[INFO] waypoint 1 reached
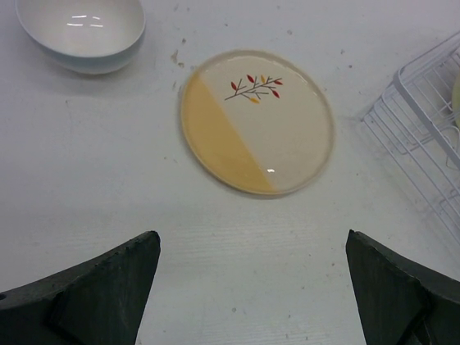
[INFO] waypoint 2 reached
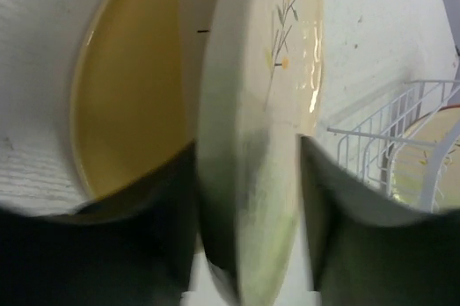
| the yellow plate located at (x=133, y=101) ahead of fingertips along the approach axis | 0.036 metres |
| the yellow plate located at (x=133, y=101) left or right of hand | left |
